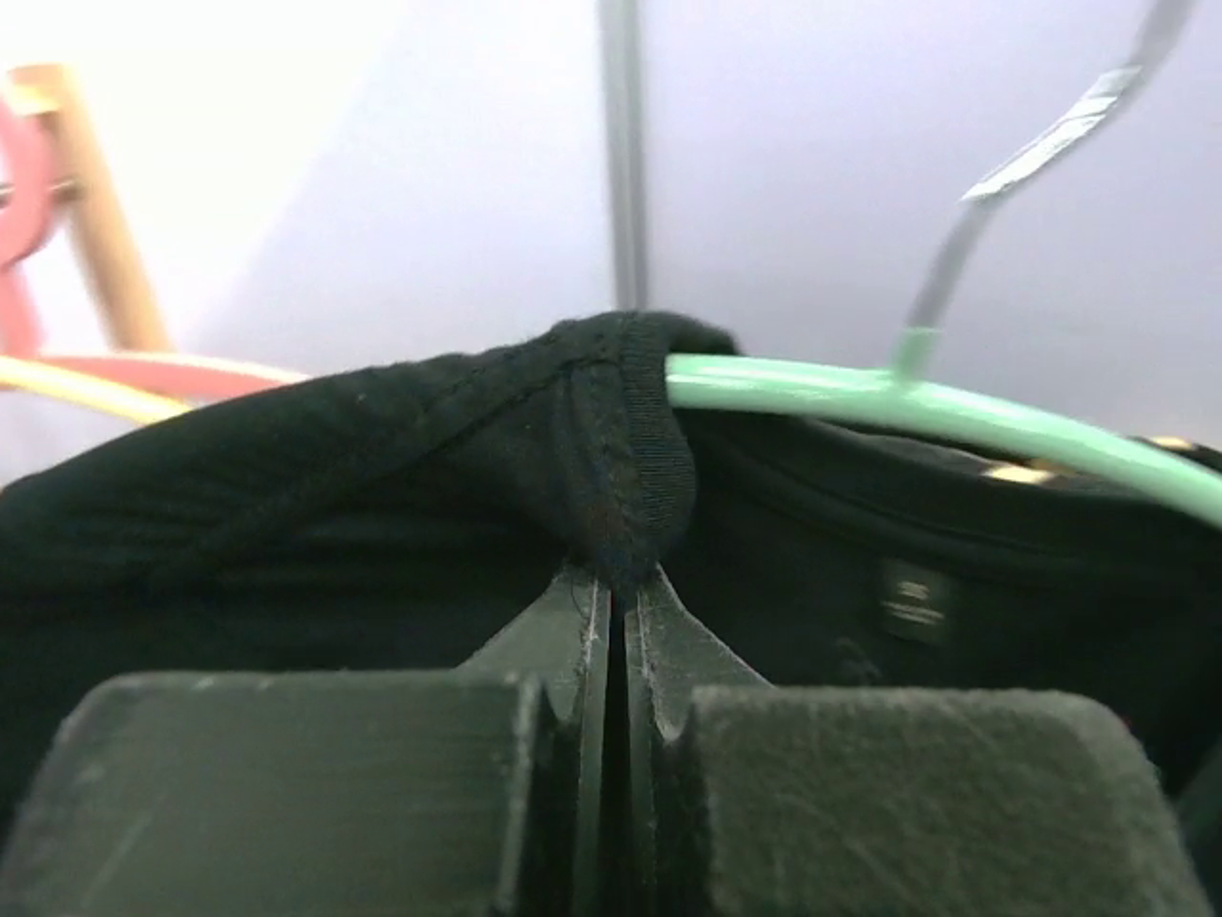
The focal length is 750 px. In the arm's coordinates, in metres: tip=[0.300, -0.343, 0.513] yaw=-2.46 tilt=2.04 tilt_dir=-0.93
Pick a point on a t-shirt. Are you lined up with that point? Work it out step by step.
T-shirt: pixel (354, 520)
Where the gripper would land, going straight down: (618, 558)
Error right in the image ~ -0.046 m
Error up in the image ~ -0.013 m (measured in the arm's xy plane; from this camera angle, the point appears above the landing spot)
Image right, in the arm's axes = (cos(yaw), sin(yaw)) = (cos(-2.46), sin(-2.46)) = (-0.777, -0.630)
Image up, in the arm's axes = (-sin(yaw), cos(yaw)) = (0.630, -0.777)
Move = error right * image right + error up * image up = -0.046 * (-0.777, -0.630) + (-0.013) * (0.630, -0.777) = (0.028, 0.039) m
Target = tip + move = (0.300, -0.343) + (0.028, 0.039) = (0.328, -0.304) m
Distance to move = sqrt(0.028**2 + 0.039**2) = 0.048 m
Lined up (within 0.02 m)? 0.048 >= 0.02, so no
